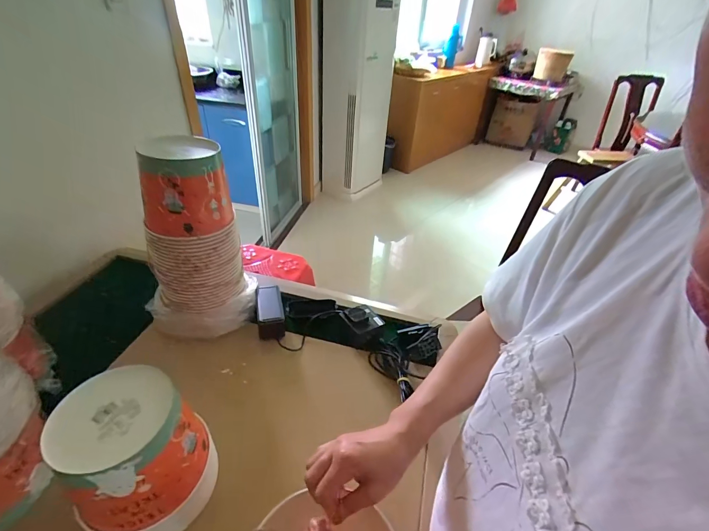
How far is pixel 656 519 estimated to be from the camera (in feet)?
0.592

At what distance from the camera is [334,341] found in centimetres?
74.2

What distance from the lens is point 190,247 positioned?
0.616m

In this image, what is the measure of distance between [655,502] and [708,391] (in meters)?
0.065

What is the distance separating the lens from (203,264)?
0.644 meters

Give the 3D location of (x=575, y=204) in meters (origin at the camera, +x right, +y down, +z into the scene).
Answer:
(0.195, -0.054, 0.310)

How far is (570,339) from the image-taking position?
10.34 inches

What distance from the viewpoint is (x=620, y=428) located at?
0.691 feet

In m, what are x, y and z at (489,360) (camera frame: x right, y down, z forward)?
(0.165, 0.116, 0.428)

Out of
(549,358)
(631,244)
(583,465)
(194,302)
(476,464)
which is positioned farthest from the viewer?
(194,302)

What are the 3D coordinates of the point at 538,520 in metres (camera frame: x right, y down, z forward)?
(0.125, 0.173, 0.238)

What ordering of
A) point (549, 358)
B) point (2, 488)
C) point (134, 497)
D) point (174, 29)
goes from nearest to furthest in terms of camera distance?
1. point (549, 358)
2. point (134, 497)
3. point (2, 488)
4. point (174, 29)

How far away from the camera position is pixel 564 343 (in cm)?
26.6

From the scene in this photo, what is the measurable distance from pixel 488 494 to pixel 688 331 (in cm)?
21.7

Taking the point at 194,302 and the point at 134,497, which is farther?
the point at 194,302

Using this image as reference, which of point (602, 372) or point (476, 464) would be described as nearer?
point (602, 372)

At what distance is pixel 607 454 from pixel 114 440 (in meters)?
0.458

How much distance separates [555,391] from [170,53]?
5.029ft

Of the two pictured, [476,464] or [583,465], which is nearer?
[583,465]

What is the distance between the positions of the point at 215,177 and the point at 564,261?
544mm

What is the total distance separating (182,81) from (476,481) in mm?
1594

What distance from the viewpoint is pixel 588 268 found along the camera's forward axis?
0.915 ft

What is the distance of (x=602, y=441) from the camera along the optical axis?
0.219 meters
